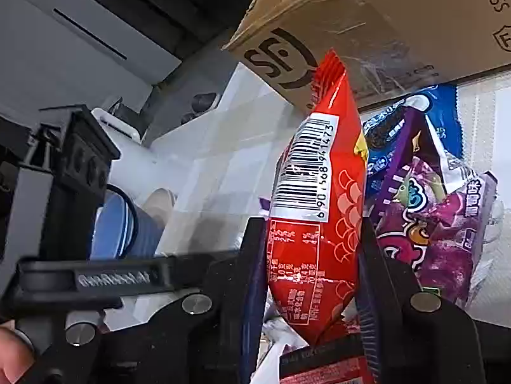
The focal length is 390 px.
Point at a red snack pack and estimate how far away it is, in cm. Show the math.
Position in the image: (315, 212)
Endpoints: (272, 194), (363, 201)
Span in pixels = √((363 − 272)² + (201 − 194)²) = 91 px
Actual span ≈ 2.7 cm
Depth = focal length × actual span / span in pixels = 390 × 2.7 / 91 = 11.6 cm
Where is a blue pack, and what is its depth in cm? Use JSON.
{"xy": [439, 103], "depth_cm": 24.1}
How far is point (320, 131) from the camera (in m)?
0.123
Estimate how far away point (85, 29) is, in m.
2.895
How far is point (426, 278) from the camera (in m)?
0.176
